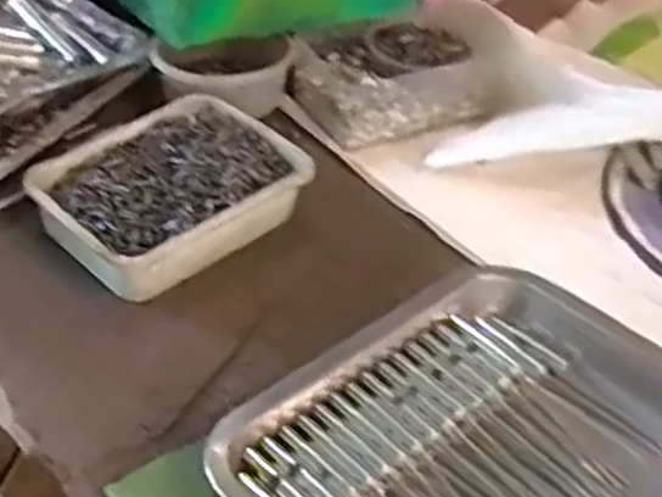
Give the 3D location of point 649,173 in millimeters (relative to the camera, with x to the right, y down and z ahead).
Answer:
(227, -53, 727)

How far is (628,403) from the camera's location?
0.559 m

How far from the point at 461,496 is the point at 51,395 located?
0.771ft

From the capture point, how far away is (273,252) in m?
0.623

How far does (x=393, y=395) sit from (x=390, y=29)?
35.6cm

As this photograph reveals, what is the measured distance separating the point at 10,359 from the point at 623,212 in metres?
0.452

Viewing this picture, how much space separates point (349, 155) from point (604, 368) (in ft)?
0.836

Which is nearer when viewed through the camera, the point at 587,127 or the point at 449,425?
the point at 449,425

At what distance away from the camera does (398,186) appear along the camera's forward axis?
69.0 cm

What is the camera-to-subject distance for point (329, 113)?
2.371 ft

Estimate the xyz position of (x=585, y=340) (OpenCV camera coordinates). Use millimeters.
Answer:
(147, 57, 570)

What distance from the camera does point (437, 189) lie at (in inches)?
27.26

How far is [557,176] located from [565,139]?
41 mm

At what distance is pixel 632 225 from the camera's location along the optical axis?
0.692 m

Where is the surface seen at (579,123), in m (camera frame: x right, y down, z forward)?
(0.166, -0.085, 0.676)

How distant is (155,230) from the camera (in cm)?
56.5

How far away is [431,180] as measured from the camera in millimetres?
699

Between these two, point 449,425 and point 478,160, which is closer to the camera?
point 449,425

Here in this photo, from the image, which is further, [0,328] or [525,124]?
[525,124]

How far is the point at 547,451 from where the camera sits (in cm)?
51.1

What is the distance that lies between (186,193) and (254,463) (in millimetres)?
219
